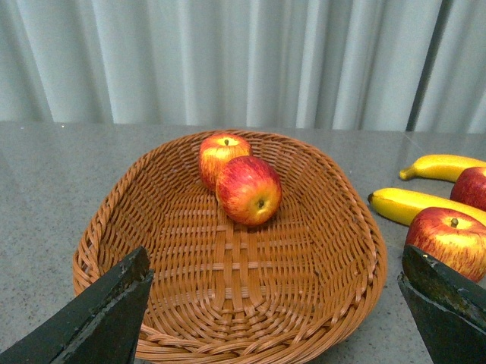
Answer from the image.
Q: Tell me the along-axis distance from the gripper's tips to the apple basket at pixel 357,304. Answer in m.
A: 0.044 m more.
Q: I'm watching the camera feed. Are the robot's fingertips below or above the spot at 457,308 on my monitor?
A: In the photo, the robot's fingertips are above the spot at 457,308.
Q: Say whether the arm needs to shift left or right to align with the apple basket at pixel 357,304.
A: Looks like right.
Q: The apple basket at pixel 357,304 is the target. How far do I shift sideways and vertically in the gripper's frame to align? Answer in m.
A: The gripper should go 0.060 m right and 0.083 m down.
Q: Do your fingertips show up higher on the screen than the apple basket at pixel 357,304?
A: Yes.
